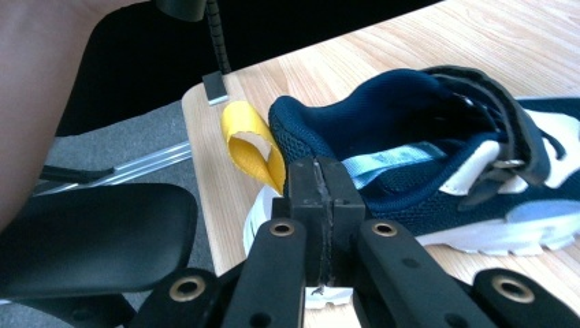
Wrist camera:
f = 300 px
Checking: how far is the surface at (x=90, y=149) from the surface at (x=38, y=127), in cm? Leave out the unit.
128.4
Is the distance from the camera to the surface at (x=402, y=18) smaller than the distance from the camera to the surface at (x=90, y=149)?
Yes
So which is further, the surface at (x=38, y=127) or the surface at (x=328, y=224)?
surface at (x=38, y=127)
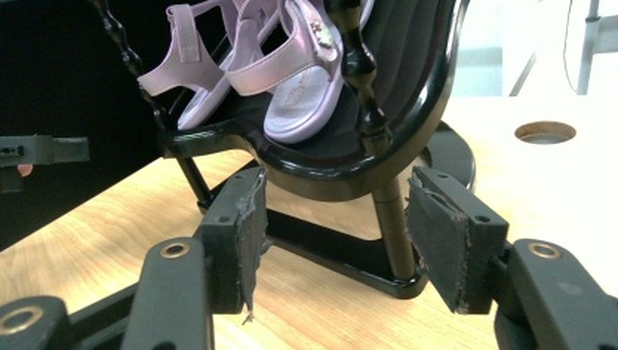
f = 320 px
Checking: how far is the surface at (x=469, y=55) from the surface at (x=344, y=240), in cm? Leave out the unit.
155.7
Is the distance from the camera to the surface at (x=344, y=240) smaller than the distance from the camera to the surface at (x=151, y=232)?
Yes
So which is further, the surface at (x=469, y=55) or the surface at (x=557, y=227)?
surface at (x=469, y=55)
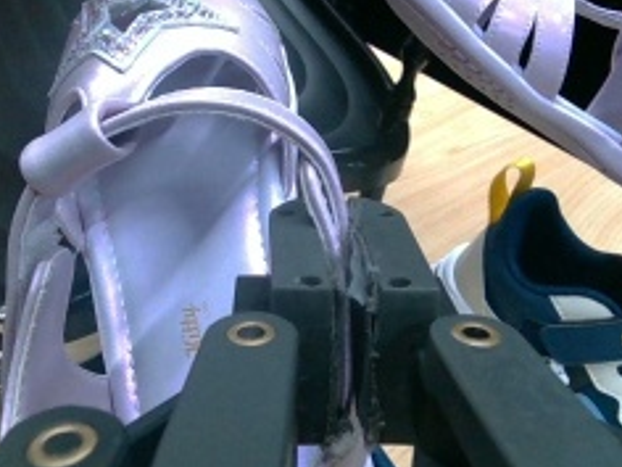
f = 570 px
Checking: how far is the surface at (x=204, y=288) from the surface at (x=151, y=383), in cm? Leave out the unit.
2.3
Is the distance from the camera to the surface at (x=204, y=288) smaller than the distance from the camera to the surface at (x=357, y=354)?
No
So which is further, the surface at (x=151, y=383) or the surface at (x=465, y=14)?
surface at (x=465, y=14)
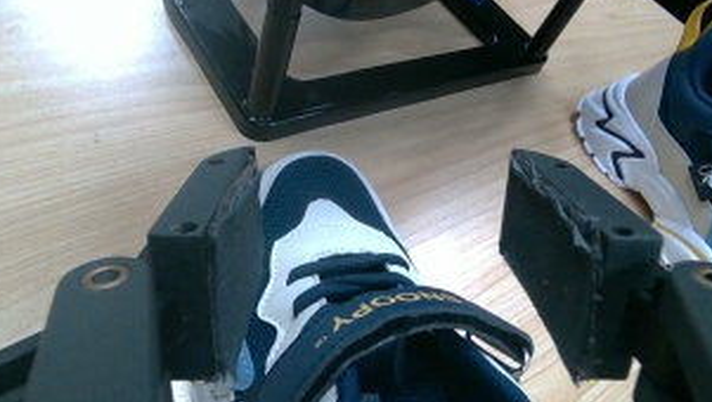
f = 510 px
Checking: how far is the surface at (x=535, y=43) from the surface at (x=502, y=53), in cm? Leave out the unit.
3.1
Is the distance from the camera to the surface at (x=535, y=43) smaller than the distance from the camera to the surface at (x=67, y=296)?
No
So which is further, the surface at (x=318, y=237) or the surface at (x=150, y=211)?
surface at (x=150, y=211)
